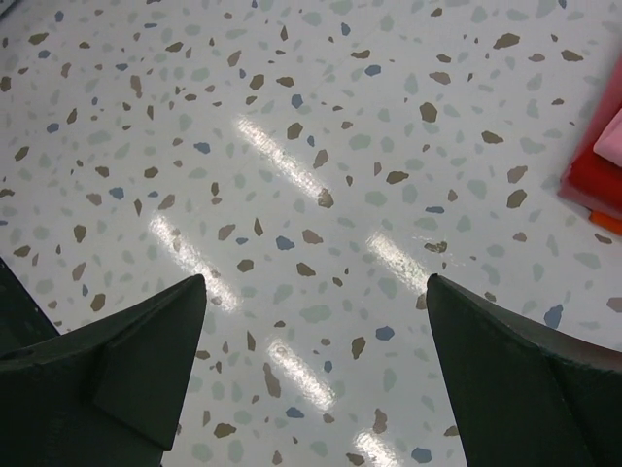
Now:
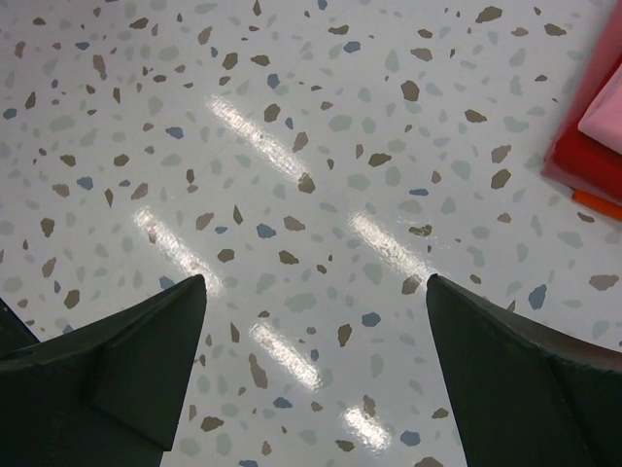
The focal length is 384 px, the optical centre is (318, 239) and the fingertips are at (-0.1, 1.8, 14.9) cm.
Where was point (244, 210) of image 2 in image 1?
[264, 223]
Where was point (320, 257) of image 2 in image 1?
[336, 270]
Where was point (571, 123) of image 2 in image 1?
[588, 145]
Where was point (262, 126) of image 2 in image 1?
[285, 144]
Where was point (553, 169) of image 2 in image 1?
[569, 190]
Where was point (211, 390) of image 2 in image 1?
[225, 397]
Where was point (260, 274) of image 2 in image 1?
[278, 285]
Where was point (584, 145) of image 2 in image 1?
[600, 167]
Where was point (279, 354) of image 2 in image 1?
[293, 364]
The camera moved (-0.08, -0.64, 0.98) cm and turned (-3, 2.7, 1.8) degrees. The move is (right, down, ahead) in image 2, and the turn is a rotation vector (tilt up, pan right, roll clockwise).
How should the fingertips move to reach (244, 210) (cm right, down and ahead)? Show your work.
In image 1: (264, 223)
Lens distortion: small
Without the rotation = (264, 223) rotated by (3, -2.7, -1.8) degrees = (244, 205)
Shift in y = 205 - 210 = -5 px, too small to triangulate
Depth ≈ 35.0 cm
Right of the camera = (x - centre x) × depth / focal length = (244 - 318) × 35.0 / 384 = -6.7 cm
Down from the camera = (y - centre y) × depth / focal length = (210 - 239) × 35.0 / 384 = -2.6 cm
From the fingertips = (right, down, depth) - fingertips = (-6.7, -2.6, 35.0) - (-0.1, 1.8, 14.9) = (-6.6, -4.4, 20.1) cm
Between the fingers? no
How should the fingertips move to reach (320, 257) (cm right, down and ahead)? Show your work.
In image 1: (336, 270)
Lens distortion: small
Without the rotation = (336, 270) rotated by (3, -2.7, -1.8) degrees = (319, 250)
Shift in y = 250 - 257 = -7 px, too small to triangulate
Depth ≈ 33.6 cm
Right of the camera = (x - centre x) × depth / focal length = (320 - 318) × 33.6 / 384 = 0.2 cm
Down from the camera = (y - centre y) × depth / focal length = (257 - 239) × 33.6 / 384 = 1.6 cm
From the fingertips = (right, down, depth) - fingertips = (0.2, 1.6, 33.6) - (-0.1, 1.8, 14.9) = (0.3, -0.2, 18.7) cm
Between the fingers? no
